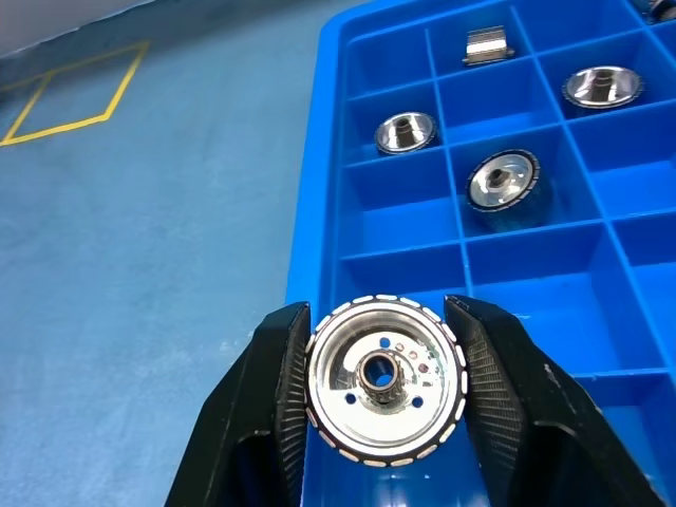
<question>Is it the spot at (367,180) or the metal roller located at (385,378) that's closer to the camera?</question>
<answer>metal roller located at (385,378)</answer>
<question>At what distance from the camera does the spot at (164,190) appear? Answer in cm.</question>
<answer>29.5</answer>
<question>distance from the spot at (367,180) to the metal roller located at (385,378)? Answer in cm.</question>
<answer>13.1</answer>
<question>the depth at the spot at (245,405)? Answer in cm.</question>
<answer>6.8</answer>
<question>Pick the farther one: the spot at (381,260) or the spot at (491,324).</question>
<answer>spot at (381,260)</answer>
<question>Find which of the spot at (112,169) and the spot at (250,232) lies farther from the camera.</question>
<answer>spot at (112,169)</answer>
